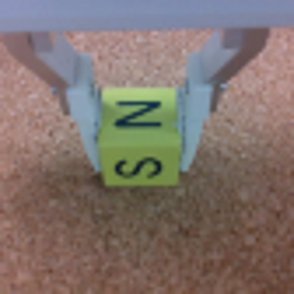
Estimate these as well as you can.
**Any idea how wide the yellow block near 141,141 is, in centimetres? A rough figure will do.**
4 cm wide.

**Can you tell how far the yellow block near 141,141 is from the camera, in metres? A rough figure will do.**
Close to 0.16 m.

